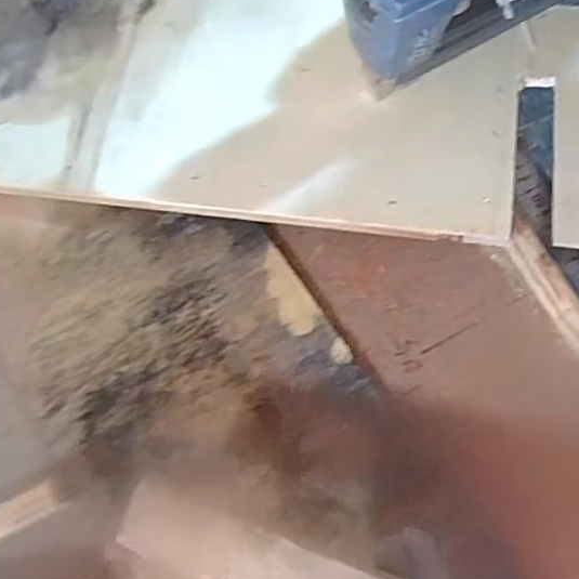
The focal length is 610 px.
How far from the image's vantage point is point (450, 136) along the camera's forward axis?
428 millimetres

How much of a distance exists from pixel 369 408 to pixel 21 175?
12.08 inches

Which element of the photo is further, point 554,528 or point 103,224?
point 103,224

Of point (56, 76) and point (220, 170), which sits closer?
point (220, 170)

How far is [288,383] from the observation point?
456 mm

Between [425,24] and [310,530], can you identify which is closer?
[425,24]

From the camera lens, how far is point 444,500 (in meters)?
0.425

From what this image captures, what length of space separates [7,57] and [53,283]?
18.6cm

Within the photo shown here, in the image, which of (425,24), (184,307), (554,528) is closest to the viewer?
(425,24)

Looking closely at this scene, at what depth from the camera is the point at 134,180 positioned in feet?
1.540

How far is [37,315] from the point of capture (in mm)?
488

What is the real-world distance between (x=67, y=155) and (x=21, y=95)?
0.233 ft

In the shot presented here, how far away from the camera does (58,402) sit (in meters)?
0.466

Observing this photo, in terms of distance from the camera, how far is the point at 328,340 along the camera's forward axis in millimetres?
464

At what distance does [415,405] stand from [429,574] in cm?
11.7

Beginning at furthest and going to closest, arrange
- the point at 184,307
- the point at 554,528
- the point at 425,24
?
the point at 184,307 → the point at 554,528 → the point at 425,24

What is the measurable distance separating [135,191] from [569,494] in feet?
1.230

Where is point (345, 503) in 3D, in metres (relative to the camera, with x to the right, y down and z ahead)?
(0.041, 0.141, 0.428)

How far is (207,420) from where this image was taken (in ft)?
1.478

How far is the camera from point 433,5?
0.299 m

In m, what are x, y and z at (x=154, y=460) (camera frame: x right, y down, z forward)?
(-0.085, 0.110, 0.445)

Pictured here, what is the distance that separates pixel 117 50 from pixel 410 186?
0.851ft

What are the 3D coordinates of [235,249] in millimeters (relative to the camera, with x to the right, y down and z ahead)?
(-38, -33, 481)
